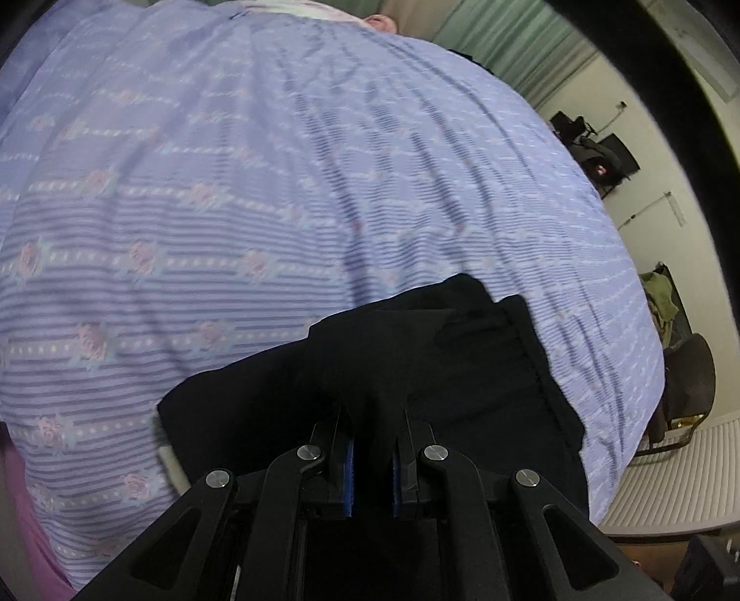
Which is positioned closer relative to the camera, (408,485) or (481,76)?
(408,485)

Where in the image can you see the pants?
(424, 359)

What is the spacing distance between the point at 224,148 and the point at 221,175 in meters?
0.033

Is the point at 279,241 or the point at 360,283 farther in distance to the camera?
the point at 360,283

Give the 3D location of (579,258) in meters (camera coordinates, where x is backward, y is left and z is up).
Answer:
(-0.518, -0.445, 0.097)

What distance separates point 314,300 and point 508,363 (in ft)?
0.479

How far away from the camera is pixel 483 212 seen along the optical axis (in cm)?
39.2

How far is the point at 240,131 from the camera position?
0.220m

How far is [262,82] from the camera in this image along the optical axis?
0.934ft

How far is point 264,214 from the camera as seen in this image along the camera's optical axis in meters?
0.210

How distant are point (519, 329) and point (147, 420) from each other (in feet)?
0.903

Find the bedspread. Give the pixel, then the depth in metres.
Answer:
[229,208], 0.190 metres

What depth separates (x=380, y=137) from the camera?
368 mm

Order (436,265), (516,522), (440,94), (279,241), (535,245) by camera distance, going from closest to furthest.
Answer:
(516,522) < (279,241) < (436,265) < (535,245) < (440,94)

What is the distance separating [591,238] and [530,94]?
247.0cm

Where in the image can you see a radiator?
(692, 471)

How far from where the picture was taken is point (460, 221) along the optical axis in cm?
35.7

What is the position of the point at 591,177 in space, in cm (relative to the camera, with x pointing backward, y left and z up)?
(-181.8, -183.0, 106.5)

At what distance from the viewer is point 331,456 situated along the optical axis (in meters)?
0.076

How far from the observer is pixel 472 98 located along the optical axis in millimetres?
647
